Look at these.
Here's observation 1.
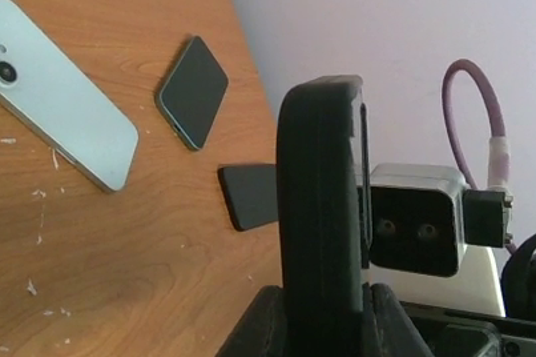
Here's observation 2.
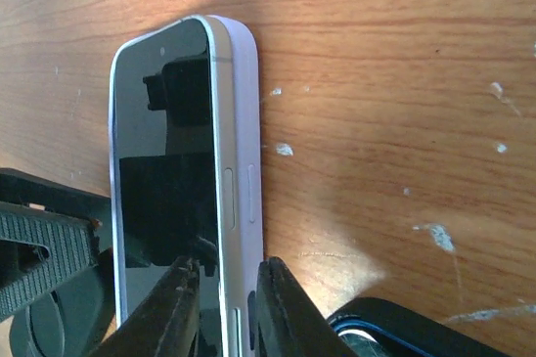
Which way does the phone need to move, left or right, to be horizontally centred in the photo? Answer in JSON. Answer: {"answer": "right"}
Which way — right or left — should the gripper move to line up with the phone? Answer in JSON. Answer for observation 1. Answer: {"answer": "left"}
